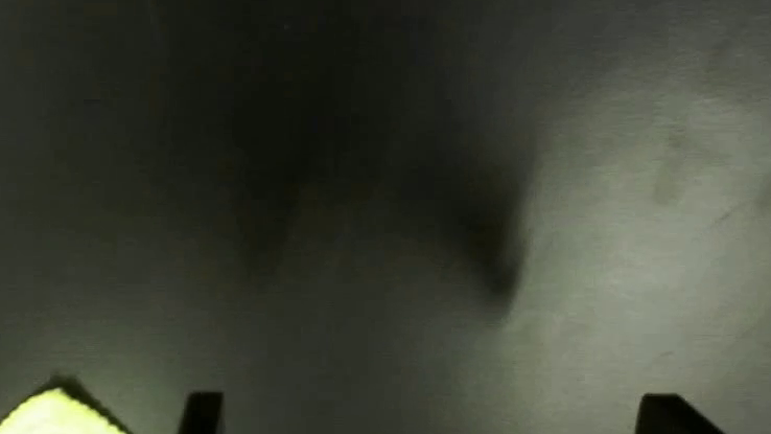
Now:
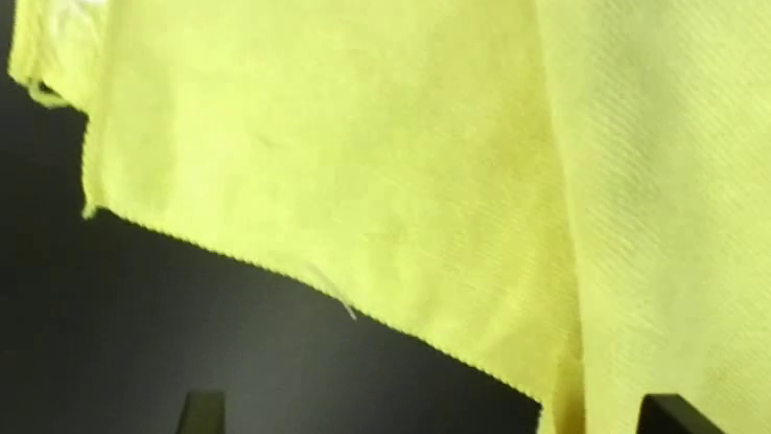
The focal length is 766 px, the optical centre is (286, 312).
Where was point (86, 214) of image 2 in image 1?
out of view
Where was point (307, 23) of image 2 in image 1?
out of view
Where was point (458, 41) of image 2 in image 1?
out of view
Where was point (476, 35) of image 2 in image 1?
out of view
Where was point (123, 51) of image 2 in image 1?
out of view
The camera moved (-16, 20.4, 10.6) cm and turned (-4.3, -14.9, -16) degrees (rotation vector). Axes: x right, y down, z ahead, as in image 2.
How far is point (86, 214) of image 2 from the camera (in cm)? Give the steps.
In image 1: out of view, so can't triangulate
Depth ≈ 26.7 cm
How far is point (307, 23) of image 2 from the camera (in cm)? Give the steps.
In image 1: out of view, so can't triangulate
Depth ≈ 21.7 cm
